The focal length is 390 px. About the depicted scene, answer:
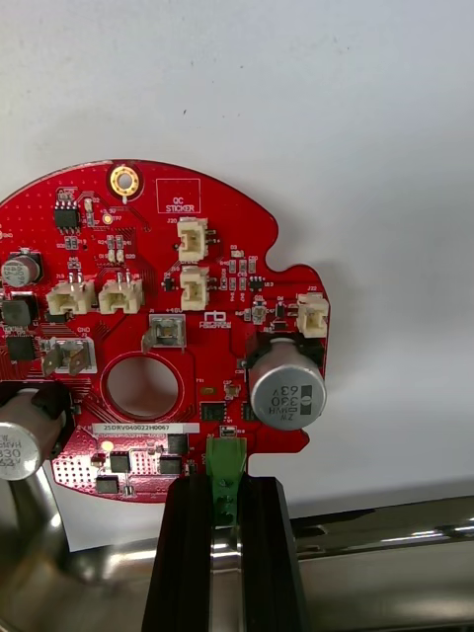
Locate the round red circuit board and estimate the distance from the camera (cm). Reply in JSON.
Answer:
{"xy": [168, 326], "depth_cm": 9.5}

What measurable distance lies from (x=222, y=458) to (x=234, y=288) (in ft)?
0.15

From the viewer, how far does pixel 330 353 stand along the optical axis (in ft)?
0.38

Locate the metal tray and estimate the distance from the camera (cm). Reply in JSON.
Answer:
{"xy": [394, 529], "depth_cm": 12.8}

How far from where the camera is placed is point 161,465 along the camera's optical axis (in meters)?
0.11

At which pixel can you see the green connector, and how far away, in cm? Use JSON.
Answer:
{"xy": [225, 459], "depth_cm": 10.1}

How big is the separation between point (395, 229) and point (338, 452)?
0.07 meters

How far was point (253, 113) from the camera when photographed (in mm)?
94

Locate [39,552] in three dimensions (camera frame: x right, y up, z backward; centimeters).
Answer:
(-6.4, -8.4, -13.1)

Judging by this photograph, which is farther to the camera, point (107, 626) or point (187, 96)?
point (107, 626)

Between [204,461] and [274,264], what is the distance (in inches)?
2.29

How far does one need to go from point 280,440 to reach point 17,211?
8.8cm

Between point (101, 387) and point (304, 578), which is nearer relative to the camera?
point (101, 387)

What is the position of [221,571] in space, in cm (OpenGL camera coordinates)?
(-0.2, -8.9, -12.9)

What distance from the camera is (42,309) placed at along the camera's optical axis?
94 mm

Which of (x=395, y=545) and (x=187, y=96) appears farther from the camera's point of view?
(x=395, y=545)

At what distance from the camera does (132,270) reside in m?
0.09

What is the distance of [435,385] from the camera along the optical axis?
0.12 metres

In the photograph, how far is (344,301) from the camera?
0.11 metres

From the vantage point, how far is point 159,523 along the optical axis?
0.14 m
